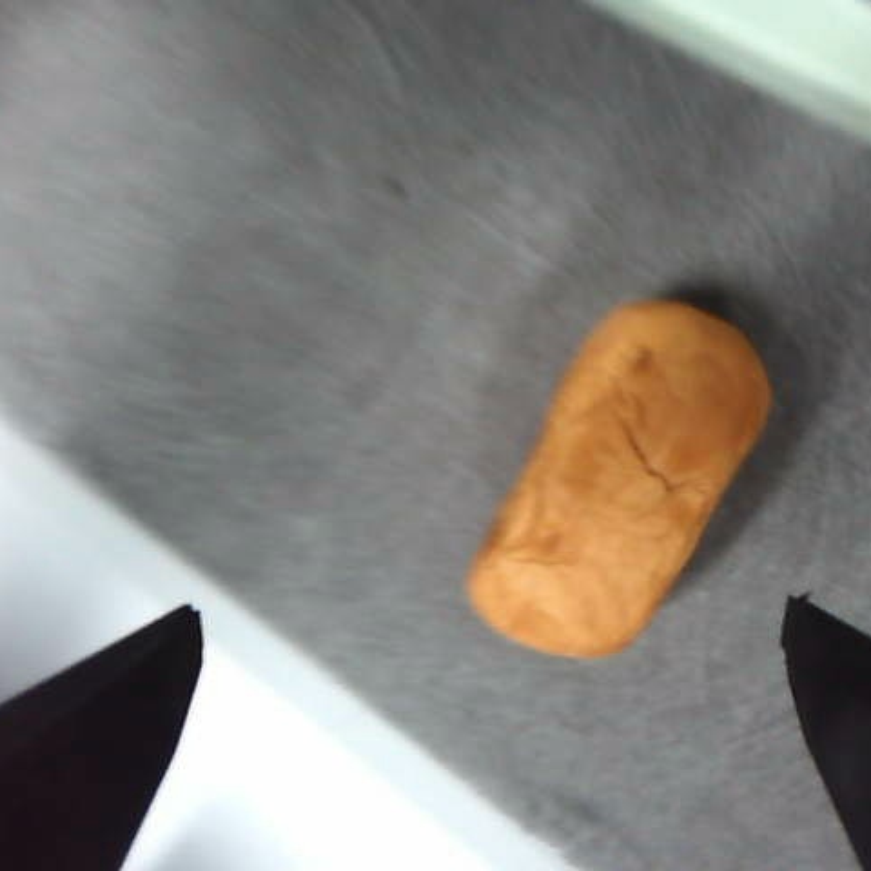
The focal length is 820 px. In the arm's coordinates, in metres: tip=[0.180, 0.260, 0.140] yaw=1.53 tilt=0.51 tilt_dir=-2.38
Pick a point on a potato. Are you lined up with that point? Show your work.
Potato: pixel (623, 476)
Where the gripper would land: (603, 558)
Error right in the picture ≈ 0.005 m
Error up in the picture ≈ 0.019 m
Picture right, in the arm's axes = (cos(yaw), sin(yaw)) = (cos(1.53), sin(1.53)) = (0.041, 0.999)
Picture up, in the arm's axes = (-sin(yaw), cos(yaw)) = (-0.999, 0.041)
Move = error right · picture right + error up · picture up = 0.005 · (0.041, 0.999) + 0.019 · (-0.999, 0.041) = (-0.019, 0.006) m
New position = tip + move = (0.180, 0.260) + (-0.019, 0.006) = (0.161, 0.266) m
Distance to move = √((-0.019)² + 0.006²) = 0.01992 m
Lined up (within 0.02 m)? 0.01992 < 0.02, so yes
